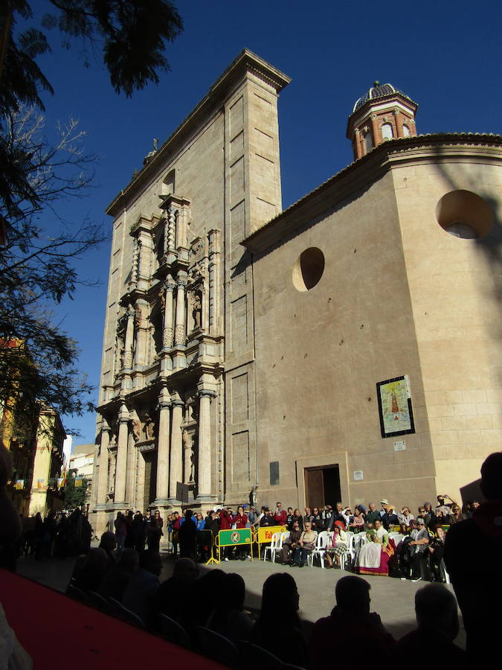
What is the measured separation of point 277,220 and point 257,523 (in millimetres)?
11088

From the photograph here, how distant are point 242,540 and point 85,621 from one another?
41.7ft

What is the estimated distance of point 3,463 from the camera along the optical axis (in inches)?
74.6

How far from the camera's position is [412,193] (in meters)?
15.1

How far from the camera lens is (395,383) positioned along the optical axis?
44.9ft

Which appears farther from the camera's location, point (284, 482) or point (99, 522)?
point (99, 522)

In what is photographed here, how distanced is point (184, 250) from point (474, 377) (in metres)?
17.1

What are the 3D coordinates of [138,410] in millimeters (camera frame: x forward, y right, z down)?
(27422, -6240, 4194)

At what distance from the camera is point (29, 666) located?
147cm

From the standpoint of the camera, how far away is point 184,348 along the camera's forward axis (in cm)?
2378

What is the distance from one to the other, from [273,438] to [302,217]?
8.24 meters

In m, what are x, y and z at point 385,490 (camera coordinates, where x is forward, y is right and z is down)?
(13.38, 3.65, 4.20)

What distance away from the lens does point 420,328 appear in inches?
536

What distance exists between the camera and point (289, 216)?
18.8 meters

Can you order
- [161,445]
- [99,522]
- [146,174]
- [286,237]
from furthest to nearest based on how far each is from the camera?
[146,174] → [99,522] → [161,445] → [286,237]

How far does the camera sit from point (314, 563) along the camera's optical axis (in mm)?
12922

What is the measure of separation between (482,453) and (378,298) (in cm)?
518

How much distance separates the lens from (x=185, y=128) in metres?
30.1

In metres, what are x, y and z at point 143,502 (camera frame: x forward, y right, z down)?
(25.70, -5.62, 8.70)

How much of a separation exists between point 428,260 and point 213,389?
1086cm

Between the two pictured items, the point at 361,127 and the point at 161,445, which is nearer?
the point at 161,445

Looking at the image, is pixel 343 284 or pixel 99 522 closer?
pixel 343 284

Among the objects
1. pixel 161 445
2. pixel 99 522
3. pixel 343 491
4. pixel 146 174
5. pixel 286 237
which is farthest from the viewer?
pixel 146 174
